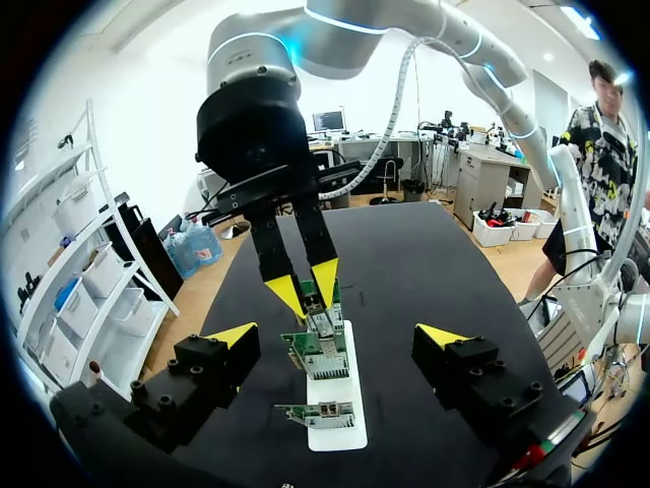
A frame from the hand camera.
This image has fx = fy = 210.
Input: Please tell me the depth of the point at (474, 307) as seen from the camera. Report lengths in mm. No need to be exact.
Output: 352
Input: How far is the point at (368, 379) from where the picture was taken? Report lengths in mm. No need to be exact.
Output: 283
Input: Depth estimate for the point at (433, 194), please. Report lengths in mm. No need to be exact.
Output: 2538
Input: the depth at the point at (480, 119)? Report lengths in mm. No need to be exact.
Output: 2212
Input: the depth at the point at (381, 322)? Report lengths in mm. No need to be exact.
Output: 368
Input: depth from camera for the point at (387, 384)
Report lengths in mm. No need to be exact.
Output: 271
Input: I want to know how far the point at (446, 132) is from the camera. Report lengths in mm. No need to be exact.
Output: 1900
